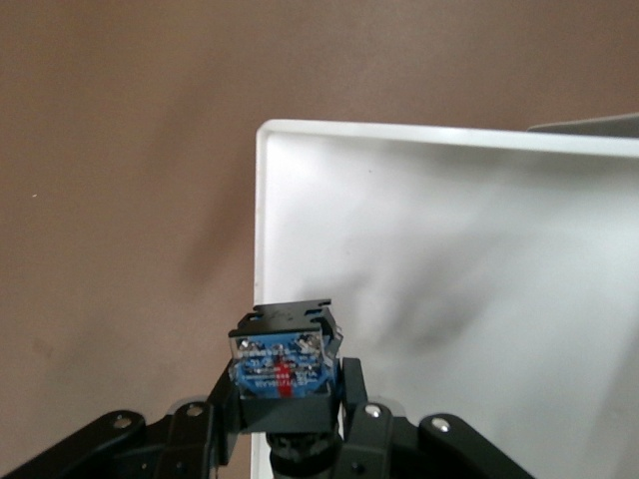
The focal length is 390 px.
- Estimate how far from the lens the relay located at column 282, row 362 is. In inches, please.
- ~5.0 in
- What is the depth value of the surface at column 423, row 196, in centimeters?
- ~18.2 cm
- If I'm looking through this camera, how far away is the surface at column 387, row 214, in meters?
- ~0.190 m
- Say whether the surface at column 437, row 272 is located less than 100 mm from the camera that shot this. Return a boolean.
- False
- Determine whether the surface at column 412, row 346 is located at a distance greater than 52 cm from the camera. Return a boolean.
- False
